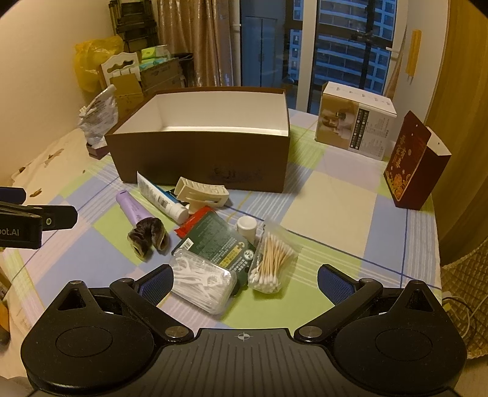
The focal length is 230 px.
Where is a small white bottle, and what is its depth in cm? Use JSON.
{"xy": [247, 226], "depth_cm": 30.2}
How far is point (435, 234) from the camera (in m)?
0.333
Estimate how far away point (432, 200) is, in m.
0.395
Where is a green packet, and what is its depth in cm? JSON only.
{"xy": [213, 241], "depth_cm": 30.9}
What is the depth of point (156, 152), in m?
0.376
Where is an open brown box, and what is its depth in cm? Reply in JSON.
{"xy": [198, 162], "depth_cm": 38.3}
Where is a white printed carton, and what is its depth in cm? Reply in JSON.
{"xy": [355, 122], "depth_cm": 45.5}
